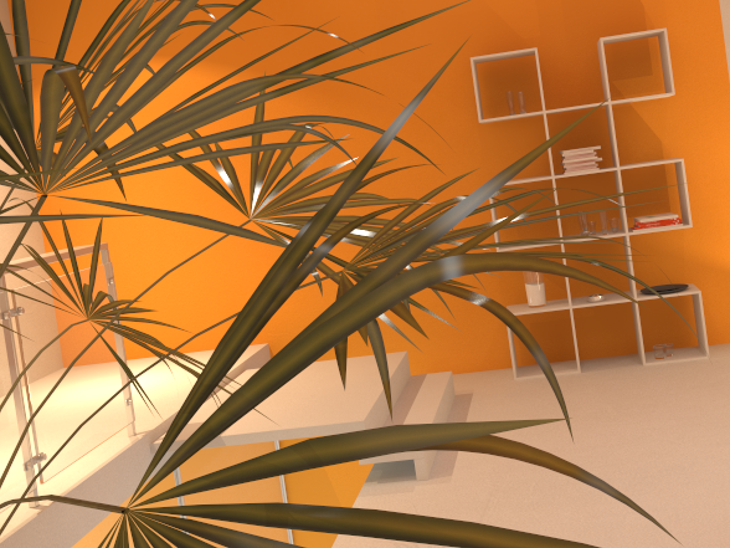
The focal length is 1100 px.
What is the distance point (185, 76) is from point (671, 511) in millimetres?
4516

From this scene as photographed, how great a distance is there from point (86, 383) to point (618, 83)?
3917 mm

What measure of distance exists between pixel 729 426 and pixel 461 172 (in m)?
2.63

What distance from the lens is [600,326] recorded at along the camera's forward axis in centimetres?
709

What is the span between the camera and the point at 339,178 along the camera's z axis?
2.97 metres

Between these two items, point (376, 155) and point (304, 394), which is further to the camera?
point (304, 394)

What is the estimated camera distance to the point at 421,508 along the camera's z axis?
4621 mm

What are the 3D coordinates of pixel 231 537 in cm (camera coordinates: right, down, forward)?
(-13, 25, 108)

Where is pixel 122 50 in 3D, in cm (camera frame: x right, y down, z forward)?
(-28, -25, 124)

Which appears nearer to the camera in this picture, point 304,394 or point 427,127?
point 304,394

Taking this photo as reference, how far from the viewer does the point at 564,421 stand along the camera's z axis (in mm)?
5665

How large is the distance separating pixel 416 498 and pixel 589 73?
332cm

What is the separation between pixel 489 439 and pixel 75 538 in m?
3.63

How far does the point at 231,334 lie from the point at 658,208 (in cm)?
611

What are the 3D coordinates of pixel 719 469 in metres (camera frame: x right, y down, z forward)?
(1.46, 0.80, 4.55)

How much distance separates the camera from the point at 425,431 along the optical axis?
95cm

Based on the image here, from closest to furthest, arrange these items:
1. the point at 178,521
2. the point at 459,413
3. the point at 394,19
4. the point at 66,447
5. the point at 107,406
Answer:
the point at 178,521
the point at 66,447
the point at 107,406
the point at 459,413
the point at 394,19

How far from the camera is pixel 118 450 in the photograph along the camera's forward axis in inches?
194

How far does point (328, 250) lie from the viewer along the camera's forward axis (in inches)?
49.0

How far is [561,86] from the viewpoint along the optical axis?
695cm

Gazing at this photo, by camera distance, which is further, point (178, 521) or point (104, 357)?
point (104, 357)

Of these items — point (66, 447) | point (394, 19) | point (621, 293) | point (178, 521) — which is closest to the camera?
point (621, 293)

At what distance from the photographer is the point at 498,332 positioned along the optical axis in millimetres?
7196
